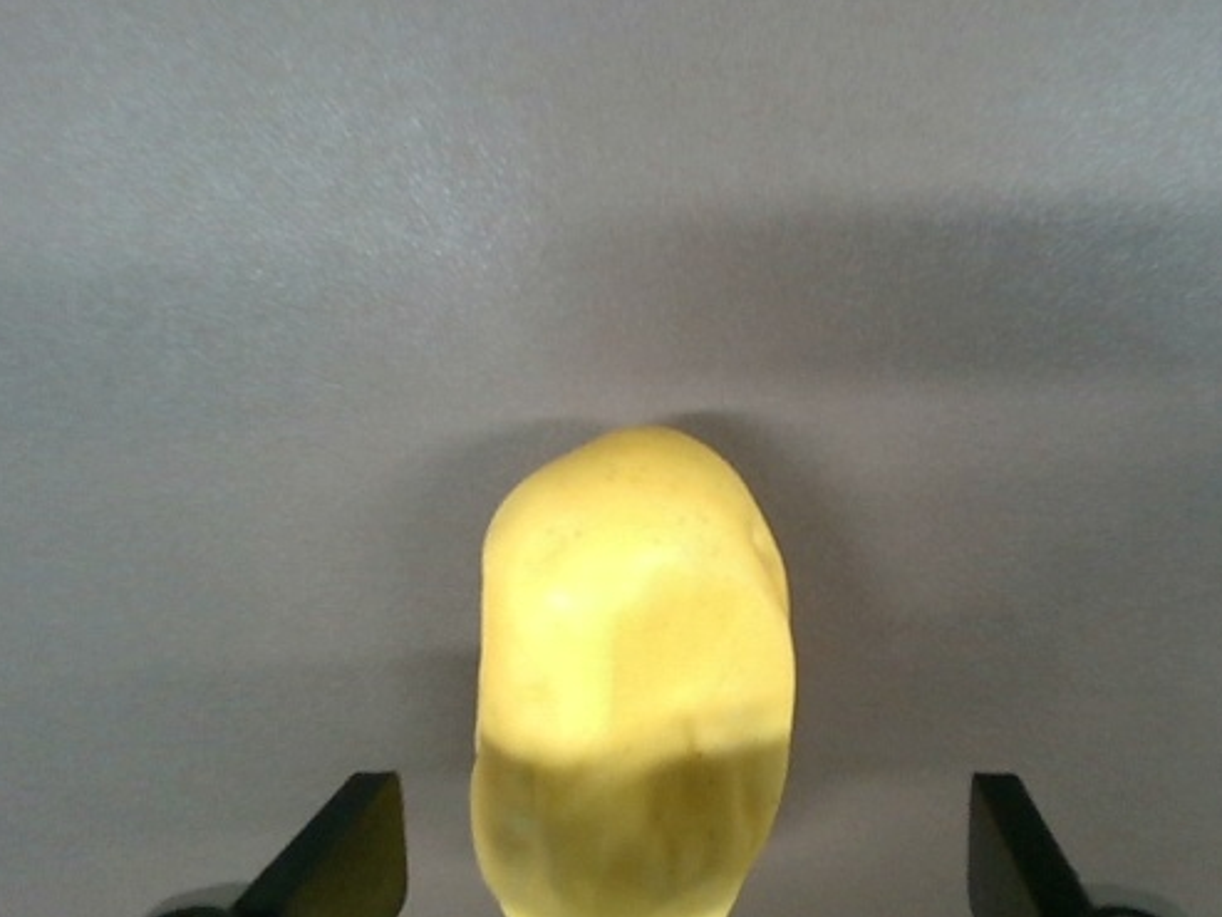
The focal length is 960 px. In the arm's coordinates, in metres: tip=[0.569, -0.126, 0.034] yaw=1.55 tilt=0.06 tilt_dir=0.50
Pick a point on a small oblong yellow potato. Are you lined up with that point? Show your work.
Small oblong yellow potato: pixel (638, 662)
Where the gripper would land: (688, 837)
Error right in the picture ≈ -0.006 m
Error up in the picture ≈ 0.037 m
Picture right, in the arm's axes = (cos(yaw), sin(yaw)) = (cos(1.55), sin(1.55)) = (0.021, 1.000)
Picture up, in the arm's axes = (-sin(yaw), cos(yaw)) = (-1.000, 0.021)
Move = error right * picture right + error up * picture up = -0.006 * (0.021, 1.000) + 0.037 * (-1.000, 0.021) = (-0.037, -0.005) m
New position = tip + move = (0.569, -0.126) + (-0.037, -0.005) = (0.532, -0.131) m
Distance to move = sqrt((-0.037)^2 + (-0.005)^2) = 0.037 m
Lined up (within 0.02 m)? 0.037 >= 0.02, so no
